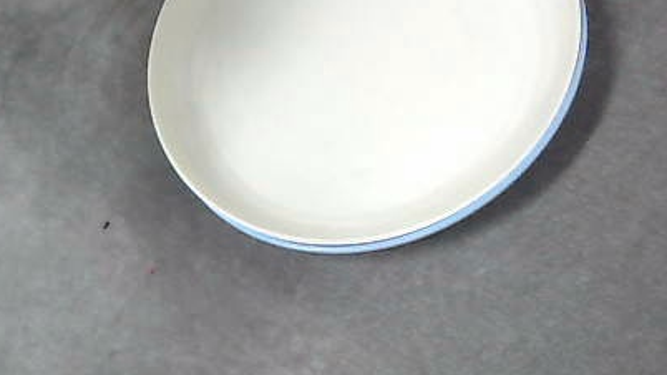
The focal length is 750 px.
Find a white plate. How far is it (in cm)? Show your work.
Position in the image: (370, 65)
Opposite edges: (146, 77), (579, 77)
Span in pixels = 579 − 146 = 433 px
Actual span ≈ 20.5 cm
Distance = focal length × actual span ÷ span in pixels = 750 × 20.5 ÷ 433 = 35.5 cm
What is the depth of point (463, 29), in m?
0.363
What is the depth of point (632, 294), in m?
0.304
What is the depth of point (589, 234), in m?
0.318
